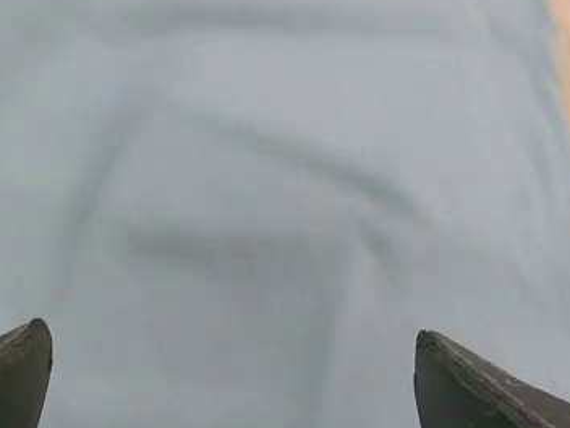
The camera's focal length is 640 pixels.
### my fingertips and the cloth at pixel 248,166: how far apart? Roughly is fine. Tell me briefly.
26 cm, roughly.

